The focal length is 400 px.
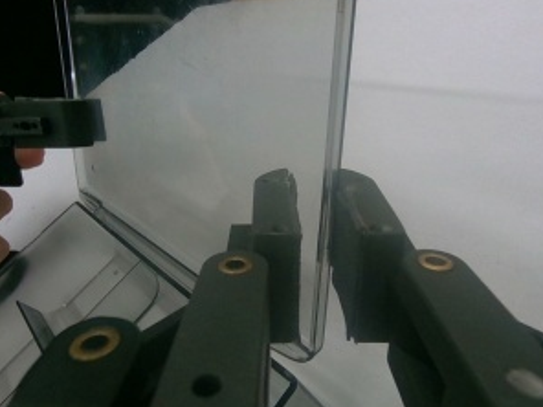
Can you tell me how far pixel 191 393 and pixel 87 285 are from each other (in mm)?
223

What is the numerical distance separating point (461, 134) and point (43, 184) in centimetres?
36.0

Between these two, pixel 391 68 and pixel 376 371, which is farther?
pixel 391 68

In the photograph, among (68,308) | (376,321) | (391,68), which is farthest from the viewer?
(391,68)

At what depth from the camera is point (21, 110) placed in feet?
0.66

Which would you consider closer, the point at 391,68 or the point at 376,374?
the point at 376,374

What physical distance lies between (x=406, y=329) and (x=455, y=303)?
15 millimetres

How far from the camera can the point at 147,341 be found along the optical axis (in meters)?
0.06

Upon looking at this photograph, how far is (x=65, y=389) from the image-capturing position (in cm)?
4.9

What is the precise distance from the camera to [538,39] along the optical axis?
224 millimetres

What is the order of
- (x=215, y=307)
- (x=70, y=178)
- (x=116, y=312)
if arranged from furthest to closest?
(x=70, y=178), (x=116, y=312), (x=215, y=307)

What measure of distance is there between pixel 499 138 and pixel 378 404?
0.445 feet

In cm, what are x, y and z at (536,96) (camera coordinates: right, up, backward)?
(13.3, 5.4, -19.6)

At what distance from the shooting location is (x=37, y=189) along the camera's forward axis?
0.38m

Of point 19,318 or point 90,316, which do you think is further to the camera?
point 19,318

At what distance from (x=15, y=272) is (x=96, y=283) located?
0.10m

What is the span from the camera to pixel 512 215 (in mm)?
159

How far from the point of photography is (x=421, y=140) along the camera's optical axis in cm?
20.9

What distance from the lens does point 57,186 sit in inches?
14.24

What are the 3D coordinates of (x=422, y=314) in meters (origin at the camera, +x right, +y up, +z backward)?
(0.024, -0.018, -0.062)

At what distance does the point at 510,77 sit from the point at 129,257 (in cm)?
24.0

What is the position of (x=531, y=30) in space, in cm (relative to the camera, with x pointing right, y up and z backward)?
(15.4, 10.3, -23.3)

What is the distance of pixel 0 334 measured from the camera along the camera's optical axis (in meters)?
0.25
